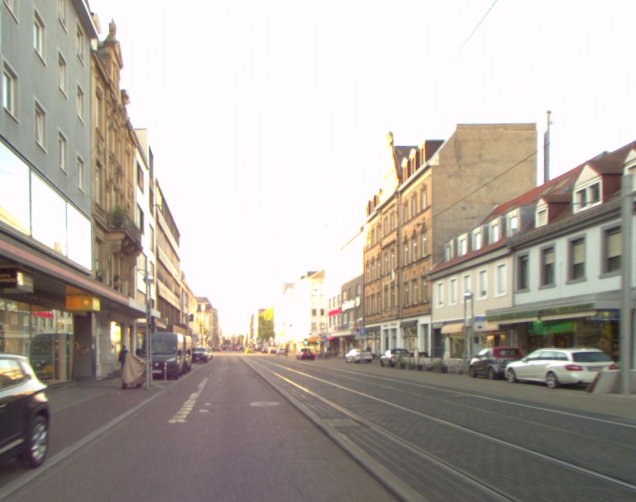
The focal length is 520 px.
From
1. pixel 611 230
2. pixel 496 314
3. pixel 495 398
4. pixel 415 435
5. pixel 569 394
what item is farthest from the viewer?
pixel 496 314

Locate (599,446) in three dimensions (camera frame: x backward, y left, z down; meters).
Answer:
(-8.50, -4.27, 3.08)

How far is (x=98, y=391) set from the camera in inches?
692

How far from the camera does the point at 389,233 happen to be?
56273 millimetres

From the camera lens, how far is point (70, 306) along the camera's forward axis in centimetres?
1790

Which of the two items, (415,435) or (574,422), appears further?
(574,422)

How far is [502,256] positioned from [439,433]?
26585 mm

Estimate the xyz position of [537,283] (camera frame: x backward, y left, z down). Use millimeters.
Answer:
(-30521, -11324, 2017)

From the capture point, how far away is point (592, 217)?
26257 millimetres

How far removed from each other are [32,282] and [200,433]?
297 inches

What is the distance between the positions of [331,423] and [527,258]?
2461cm

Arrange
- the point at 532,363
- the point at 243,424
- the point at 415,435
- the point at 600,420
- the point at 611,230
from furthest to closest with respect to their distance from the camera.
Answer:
1. the point at 611,230
2. the point at 532,363
3. the point at 600,420
4. the point at 243,424
5. the point at 415,435

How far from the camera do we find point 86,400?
14.6m

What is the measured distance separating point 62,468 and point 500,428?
7825mm

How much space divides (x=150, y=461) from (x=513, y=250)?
29.2m

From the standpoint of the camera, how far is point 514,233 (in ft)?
115

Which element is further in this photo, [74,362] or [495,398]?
[74,362]

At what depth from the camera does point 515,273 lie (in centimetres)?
3278

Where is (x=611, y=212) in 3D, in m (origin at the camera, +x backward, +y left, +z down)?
(-25.21, -11.98, -1.30)

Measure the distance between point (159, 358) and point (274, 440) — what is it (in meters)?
17.2

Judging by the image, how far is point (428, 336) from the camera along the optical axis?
46.6m

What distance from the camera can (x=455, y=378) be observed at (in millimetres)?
26697

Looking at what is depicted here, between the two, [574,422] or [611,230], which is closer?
[574,422]
